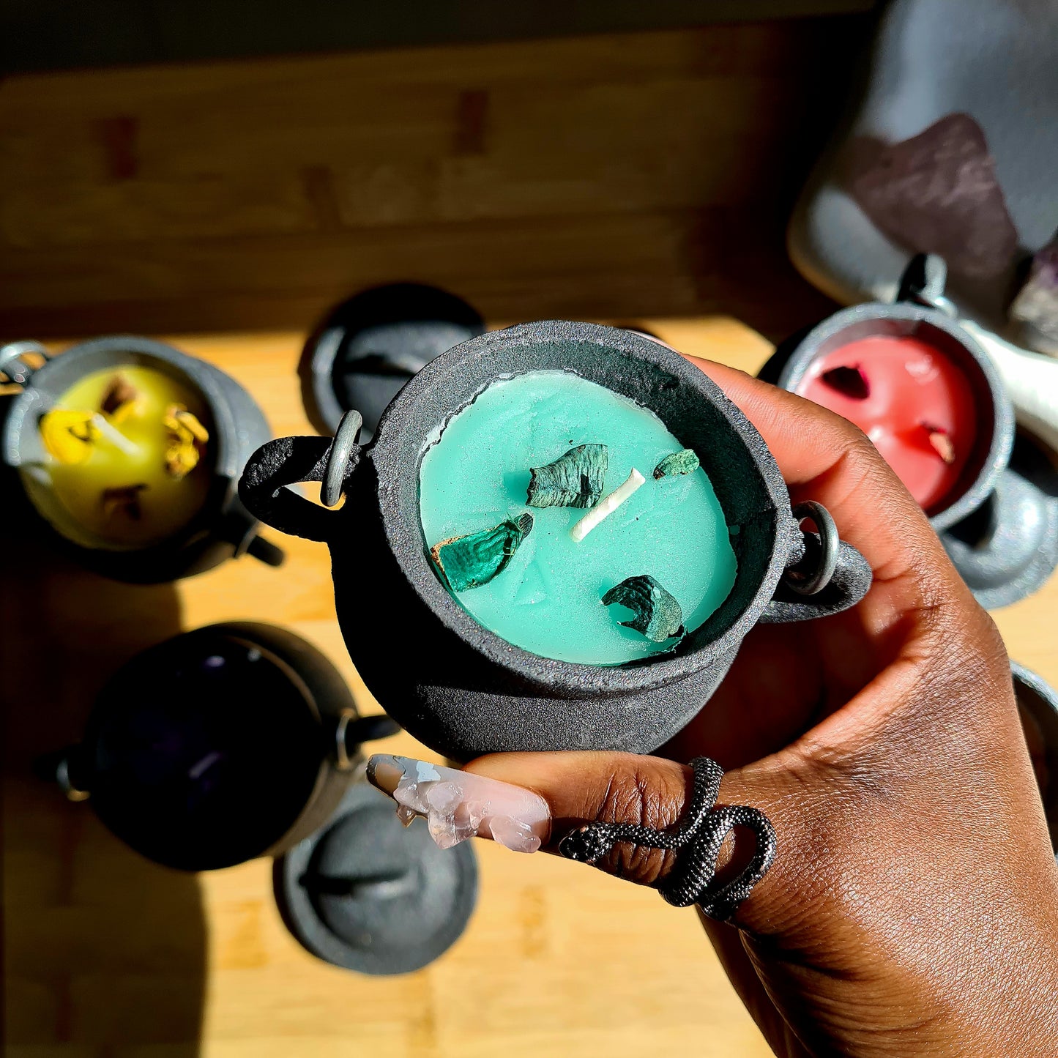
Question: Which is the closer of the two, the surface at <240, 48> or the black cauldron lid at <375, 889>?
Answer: black cauldron lid at <375, 889>

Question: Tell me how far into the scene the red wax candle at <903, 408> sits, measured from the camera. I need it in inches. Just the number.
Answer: 16.1

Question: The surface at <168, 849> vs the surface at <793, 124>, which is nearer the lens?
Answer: surface at <168, 849>

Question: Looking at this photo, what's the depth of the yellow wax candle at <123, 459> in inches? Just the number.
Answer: 15.9

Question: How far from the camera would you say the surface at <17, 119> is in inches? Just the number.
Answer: 18.0

